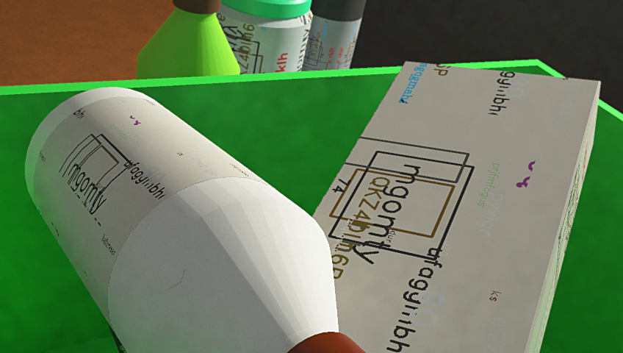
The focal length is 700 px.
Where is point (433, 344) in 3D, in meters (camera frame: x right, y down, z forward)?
(0.041, 0.056, 0.234)

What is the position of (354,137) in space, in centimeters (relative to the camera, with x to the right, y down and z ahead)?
(2.6, -2.3, 42.1)

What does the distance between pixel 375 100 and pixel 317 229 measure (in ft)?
0.683

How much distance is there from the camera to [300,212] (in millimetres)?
211

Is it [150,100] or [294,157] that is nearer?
[150,100]

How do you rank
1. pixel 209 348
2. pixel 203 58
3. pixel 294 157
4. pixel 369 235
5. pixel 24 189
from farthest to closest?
pixel 203 58 → pixel 294 157 → pixel 24 189 → pixel 369 235 → pixel 209 348

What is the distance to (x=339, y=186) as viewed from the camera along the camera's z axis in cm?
30.1

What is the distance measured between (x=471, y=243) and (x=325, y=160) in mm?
168

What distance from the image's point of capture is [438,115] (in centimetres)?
32.6

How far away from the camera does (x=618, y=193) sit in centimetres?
42.4

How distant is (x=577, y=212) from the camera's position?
1.481ft

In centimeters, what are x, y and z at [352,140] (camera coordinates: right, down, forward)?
(2.5, -2.2, 42.1)

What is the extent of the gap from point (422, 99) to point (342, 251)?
4.00 inches

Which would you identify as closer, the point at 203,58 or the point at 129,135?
the point at 129,135

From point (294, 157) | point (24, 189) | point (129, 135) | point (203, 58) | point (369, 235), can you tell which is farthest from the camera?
point (203, 58)

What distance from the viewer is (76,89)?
1.040ft

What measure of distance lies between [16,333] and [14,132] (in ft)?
0.420

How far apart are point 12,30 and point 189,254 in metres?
2.168

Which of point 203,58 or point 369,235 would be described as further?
point 203,58

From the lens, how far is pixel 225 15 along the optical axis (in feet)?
1.783

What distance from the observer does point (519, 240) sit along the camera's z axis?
10.29 inches

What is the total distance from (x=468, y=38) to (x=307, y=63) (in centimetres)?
36.9

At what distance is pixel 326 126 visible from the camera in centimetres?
40.4
